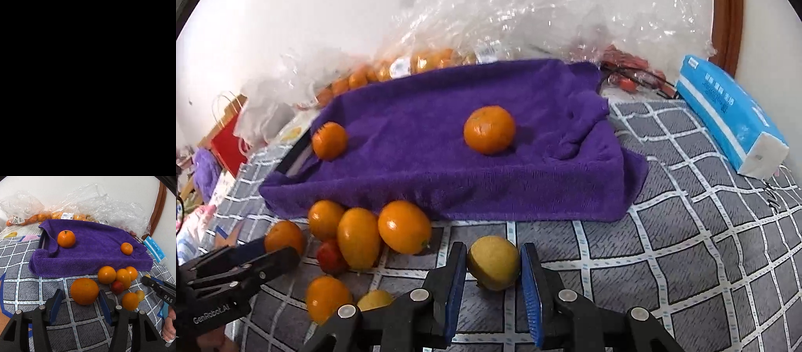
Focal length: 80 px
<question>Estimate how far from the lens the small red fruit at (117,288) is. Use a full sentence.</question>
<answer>Measured from the camera, the small red fruit at (117,288) is 0.133 m away.</answer>
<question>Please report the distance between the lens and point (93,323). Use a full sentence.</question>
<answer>In this image, the depth of point (93,323) is roughly 0.093 m.</answer>
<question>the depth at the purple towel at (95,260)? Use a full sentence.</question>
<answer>The depth of the purple towel at (95,260) is 0.136 m.</answer>
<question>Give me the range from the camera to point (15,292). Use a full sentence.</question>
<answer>The camera's distance to point (15,292) comes out to 0.087 m.</answer>
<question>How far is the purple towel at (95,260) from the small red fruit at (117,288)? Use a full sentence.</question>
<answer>Measured in 3D, the distance from the purple towel at (95,260) to the small red fruit at (117,288) is 0.061 m.</answer>
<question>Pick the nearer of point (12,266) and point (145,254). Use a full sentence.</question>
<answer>Looking at point (12,266) and point (145,254), what sits nearer the lens is point (12,266).</answer>
